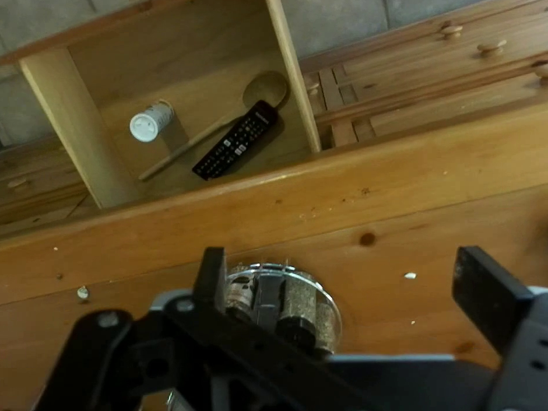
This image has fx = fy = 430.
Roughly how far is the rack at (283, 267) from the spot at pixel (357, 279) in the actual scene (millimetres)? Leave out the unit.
97

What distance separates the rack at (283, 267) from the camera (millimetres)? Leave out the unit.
494

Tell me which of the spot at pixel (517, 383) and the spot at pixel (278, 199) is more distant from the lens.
spot at pixel (278, 199)

